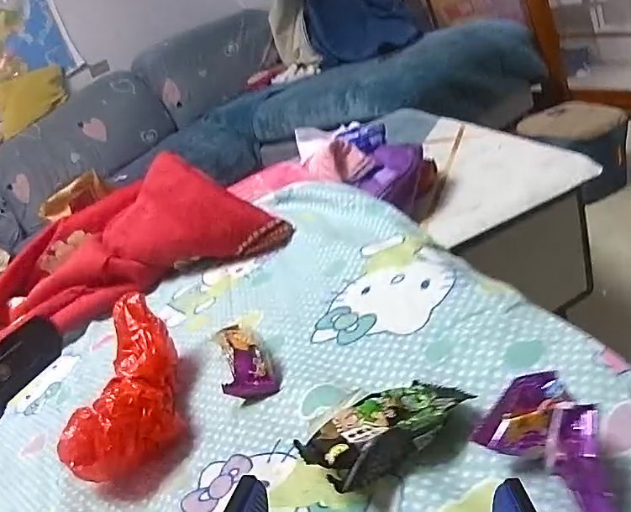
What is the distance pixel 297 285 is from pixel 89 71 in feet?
9.485

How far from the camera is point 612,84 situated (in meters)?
1.994

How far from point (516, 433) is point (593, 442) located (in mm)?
36

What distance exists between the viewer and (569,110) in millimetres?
1447

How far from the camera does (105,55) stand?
9.045 feet

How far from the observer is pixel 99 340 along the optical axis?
1.599ft

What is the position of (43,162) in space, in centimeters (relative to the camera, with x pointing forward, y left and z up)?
(232.0, 136.5, 52.8)

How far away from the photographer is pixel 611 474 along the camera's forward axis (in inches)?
6.54

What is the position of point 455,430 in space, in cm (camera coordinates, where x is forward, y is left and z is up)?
(22.0, -6.4, -7.9)

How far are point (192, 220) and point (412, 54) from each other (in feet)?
5.028

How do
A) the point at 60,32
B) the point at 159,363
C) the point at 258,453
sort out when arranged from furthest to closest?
the point at 60,32 → the point at 159,363 → the point at 258,453

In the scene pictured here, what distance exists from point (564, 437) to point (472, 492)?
2.00 inches

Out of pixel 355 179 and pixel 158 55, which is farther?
pixel 158 55

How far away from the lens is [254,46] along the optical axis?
2884mm

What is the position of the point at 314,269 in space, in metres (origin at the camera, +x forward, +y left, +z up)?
(0.415, 0.001, -0.010)

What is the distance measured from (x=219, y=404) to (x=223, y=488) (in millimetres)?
73

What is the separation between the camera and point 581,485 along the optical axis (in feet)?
0.497

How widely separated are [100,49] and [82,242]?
262.6cm

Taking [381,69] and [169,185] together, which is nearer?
[169,185]

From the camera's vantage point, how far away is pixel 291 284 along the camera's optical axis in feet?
1.350

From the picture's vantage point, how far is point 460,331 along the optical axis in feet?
0.913

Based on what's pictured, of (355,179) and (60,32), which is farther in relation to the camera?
(60,32)

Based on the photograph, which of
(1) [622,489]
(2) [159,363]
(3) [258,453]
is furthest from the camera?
(2) [159,363]
